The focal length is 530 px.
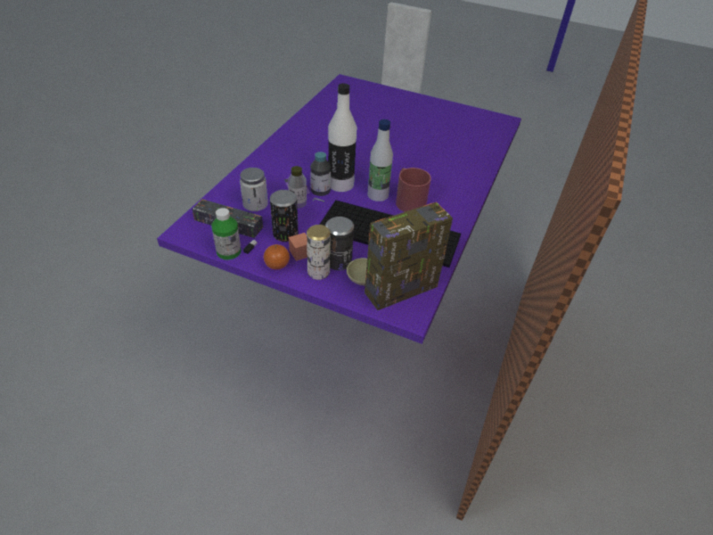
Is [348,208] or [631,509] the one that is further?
[631,509]

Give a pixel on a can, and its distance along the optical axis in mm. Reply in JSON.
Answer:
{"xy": [318, 251], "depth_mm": 1195}

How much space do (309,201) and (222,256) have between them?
1.026ft

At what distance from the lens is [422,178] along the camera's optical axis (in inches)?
57.86

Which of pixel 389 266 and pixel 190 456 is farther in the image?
pixel 190 456

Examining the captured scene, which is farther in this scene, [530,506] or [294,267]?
[530,506]

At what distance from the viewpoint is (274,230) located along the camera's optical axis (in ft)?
4.392

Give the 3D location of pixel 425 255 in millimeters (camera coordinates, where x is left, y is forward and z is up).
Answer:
(-151, 1154, 26)

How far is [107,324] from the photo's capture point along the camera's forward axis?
2.108 m

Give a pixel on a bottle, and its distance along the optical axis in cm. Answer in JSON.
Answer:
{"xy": [298, 185], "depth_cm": 140.3}

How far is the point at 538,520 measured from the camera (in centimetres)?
164.2

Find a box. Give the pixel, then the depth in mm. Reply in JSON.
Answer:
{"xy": [405, 254], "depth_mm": 1116}

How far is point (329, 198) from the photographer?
1.494m

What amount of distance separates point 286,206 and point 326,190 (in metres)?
0.248

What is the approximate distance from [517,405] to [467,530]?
67.3 centimetres

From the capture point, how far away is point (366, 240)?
53.26 inches

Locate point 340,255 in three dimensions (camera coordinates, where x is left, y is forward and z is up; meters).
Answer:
(0.039, 1.249, 0.028)

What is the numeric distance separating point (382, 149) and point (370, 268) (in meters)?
0.386

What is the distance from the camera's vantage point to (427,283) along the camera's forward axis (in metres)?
1.230

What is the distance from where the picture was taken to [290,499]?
1.651 m
